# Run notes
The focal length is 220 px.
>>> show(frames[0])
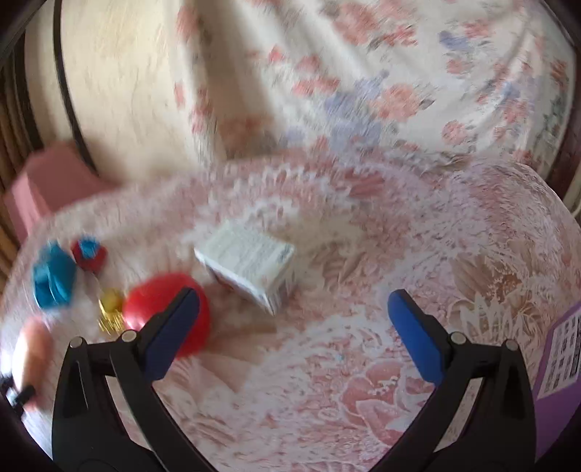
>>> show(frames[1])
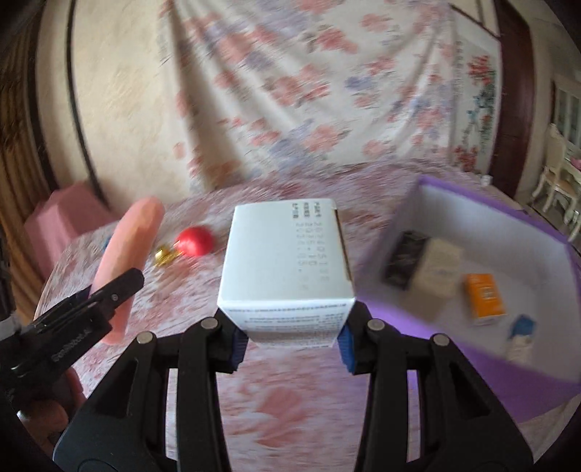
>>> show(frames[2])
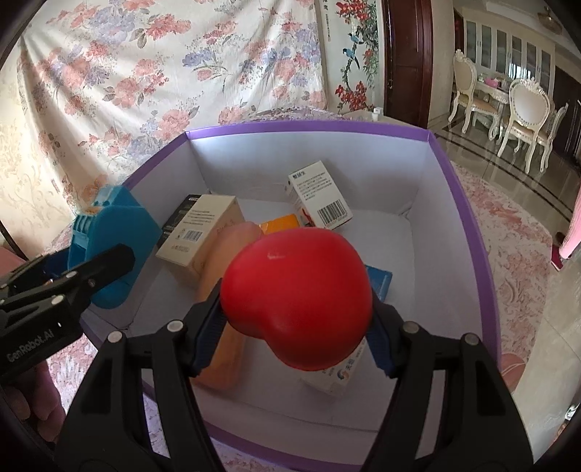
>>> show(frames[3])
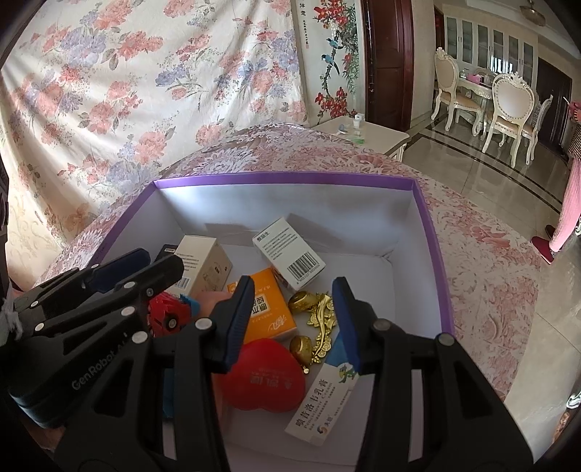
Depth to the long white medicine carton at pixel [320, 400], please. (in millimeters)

135

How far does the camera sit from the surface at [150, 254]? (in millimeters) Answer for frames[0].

202

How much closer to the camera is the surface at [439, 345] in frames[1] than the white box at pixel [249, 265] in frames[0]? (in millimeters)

81

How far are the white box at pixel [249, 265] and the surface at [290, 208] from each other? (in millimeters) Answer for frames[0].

107

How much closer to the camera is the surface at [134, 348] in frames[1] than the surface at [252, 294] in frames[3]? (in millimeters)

47

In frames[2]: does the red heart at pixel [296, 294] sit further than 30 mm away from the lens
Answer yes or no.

Yes

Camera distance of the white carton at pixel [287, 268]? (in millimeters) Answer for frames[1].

69

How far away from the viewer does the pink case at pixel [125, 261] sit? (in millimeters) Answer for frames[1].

144

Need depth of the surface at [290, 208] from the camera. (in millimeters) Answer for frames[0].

236

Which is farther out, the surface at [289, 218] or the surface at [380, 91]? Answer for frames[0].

surface at [380, 91]

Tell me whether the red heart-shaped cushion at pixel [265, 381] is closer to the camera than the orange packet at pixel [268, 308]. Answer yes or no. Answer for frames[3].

Yes

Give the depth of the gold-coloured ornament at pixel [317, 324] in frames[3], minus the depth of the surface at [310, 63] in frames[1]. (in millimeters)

-389

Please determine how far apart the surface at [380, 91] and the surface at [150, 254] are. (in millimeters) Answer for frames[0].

538

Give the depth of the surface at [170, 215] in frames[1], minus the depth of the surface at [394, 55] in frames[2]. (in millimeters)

-680

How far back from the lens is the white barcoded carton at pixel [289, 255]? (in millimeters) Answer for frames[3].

211

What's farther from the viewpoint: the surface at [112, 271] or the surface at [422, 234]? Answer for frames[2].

surface at [422, 234]

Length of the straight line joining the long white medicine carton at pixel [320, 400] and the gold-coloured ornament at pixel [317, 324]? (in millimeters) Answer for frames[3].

80

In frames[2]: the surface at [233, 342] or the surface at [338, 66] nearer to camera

surface at [233, 342]

